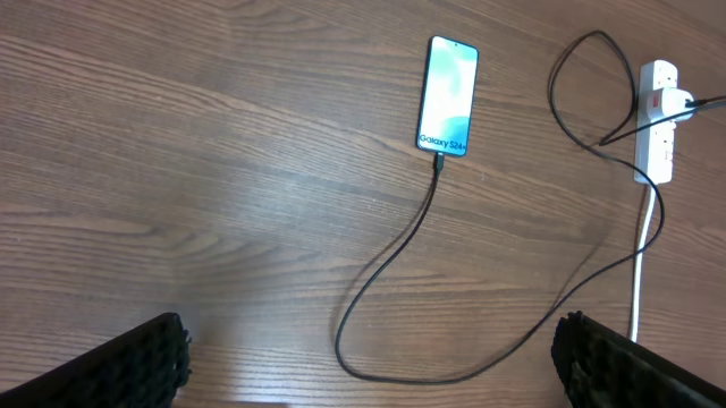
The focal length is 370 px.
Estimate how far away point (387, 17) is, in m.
0.481
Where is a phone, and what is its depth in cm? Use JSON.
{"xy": [447, 100], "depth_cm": 49.9}
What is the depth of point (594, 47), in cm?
59.9
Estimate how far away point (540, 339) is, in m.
0.563
